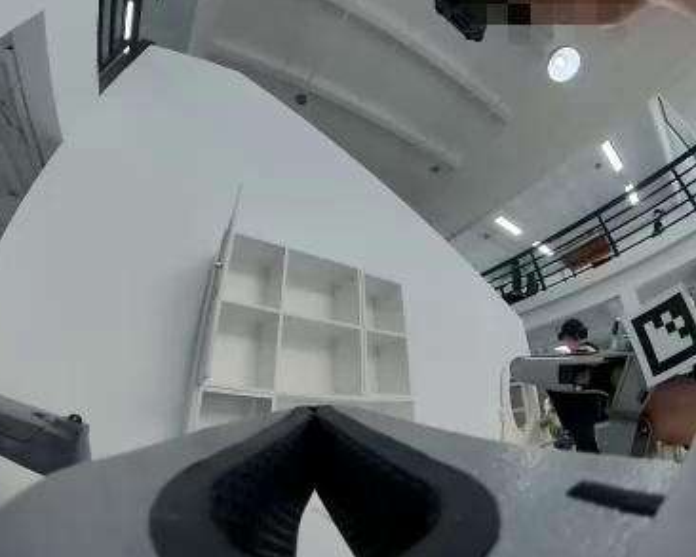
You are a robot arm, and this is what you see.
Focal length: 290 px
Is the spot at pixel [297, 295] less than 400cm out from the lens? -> yes
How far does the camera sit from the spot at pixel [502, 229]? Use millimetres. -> roughly 6944mm
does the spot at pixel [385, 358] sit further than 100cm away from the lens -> yes
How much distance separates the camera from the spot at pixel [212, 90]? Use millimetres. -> roughly 1781mm
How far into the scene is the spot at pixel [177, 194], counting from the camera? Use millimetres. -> roughly 1330mm
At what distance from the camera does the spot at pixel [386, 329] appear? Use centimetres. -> roughly 159.0cm
